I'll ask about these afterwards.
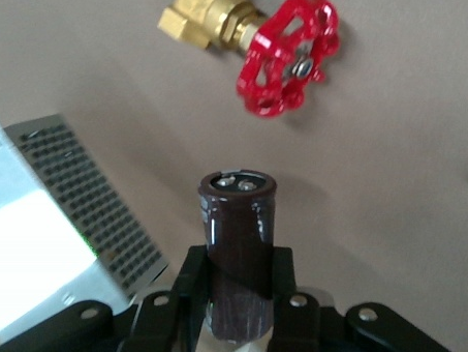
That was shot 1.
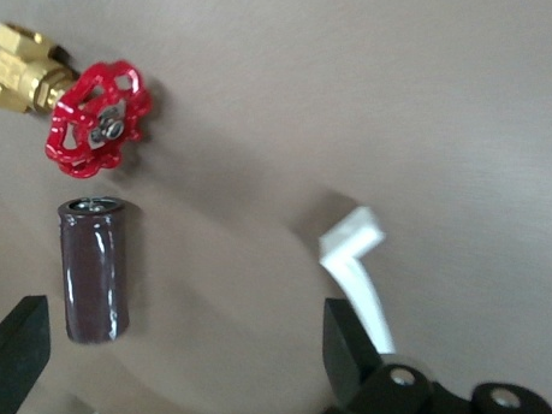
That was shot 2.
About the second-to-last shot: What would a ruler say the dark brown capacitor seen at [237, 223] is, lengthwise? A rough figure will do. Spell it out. Seven centimetres.
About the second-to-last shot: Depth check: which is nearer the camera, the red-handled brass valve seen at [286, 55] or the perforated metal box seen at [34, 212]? The red-handled brass valve.
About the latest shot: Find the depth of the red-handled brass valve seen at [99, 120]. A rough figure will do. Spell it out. Eighteen centimetres.
